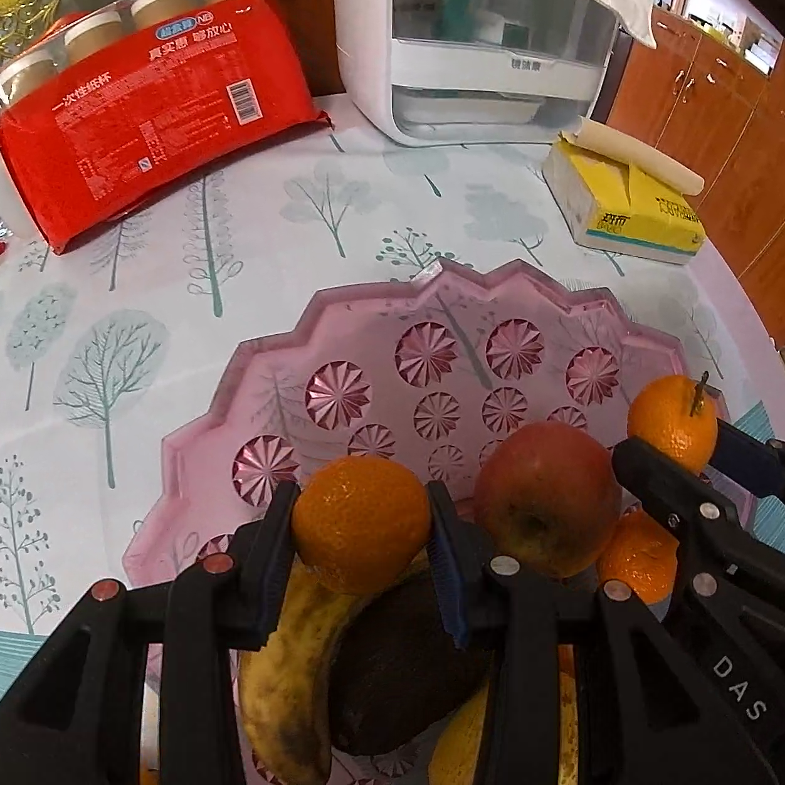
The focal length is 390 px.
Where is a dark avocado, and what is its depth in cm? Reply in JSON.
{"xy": [401, 666], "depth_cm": 10.7}
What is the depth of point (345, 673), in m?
0.110
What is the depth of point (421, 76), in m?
0.223
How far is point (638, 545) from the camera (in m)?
0.120
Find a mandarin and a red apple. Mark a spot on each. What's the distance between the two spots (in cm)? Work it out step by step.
Mandarin: pixel (357, 534), depth ~ 8.8 cm
Red apple: pixel (545, 496), depth ~ 12.6 cm
Difference in the image plane ~ 6.9 cm
Depth difference = 12.6 - 8.8 = 3.8 cm
Total distance = sqrt(difference in the image plane**2 + depth difference**2) = sqrt(6.9**2 + 3.8**2) = 7.9 cm
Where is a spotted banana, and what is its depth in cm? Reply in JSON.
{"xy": [282, 671], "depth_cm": 10.2}
